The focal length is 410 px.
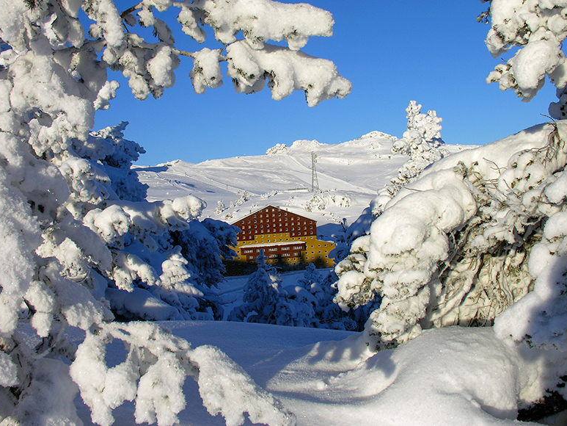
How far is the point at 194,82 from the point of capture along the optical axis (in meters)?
2.67

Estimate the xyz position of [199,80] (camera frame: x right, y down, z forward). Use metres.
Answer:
(-0.53, -0.85, 2.65)

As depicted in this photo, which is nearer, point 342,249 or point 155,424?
point 155,424

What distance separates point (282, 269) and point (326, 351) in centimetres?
2241

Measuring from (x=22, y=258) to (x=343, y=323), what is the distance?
39.9 feet

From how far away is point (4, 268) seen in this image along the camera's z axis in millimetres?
1801

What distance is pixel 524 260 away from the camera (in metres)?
3.98

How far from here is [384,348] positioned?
13.3 feet

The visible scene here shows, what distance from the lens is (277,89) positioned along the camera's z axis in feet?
8.17

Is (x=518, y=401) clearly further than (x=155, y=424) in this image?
Yes

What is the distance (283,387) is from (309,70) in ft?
7.87

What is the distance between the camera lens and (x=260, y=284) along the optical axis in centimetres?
1270

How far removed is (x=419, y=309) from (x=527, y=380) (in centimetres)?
101

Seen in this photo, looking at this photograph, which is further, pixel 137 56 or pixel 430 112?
pixel 430 112

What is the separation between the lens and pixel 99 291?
19.6 ft

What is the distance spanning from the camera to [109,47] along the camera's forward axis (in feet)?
8.37

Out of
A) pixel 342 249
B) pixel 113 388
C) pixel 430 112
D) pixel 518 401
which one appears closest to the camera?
pixel 113 388

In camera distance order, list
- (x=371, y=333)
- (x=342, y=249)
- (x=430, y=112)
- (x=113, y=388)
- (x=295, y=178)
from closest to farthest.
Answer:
(x=113, y=388) → (x=371, y=333) → (x=342, y=249) → (x=430, y=112) → (x=295, y=178)

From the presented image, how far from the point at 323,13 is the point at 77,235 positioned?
2062mm

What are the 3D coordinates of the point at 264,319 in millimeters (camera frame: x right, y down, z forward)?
(-582, 3273, 12688)

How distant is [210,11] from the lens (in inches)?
97.4

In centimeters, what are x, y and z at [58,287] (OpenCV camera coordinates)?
(-114, 38, 212)

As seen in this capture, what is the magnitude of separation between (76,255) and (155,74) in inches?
55.3
